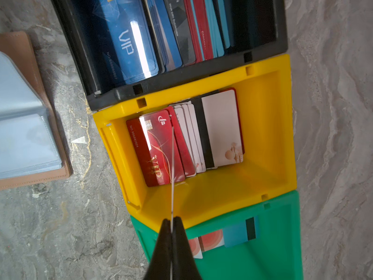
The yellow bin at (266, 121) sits 0.166 meters from the camera.
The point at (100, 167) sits 0.204 meters from the camera.
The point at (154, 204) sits 0.178 meters from the camera.
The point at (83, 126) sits 0.189 meters from the camera.
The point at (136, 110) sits 0.118 meters from the camera.
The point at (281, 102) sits 0.145 meters from the camera.
